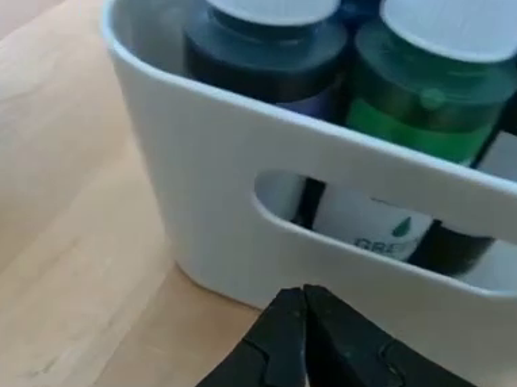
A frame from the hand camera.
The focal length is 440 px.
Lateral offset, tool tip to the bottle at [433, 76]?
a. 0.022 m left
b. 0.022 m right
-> b
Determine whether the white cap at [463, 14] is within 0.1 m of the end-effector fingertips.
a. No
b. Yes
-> b
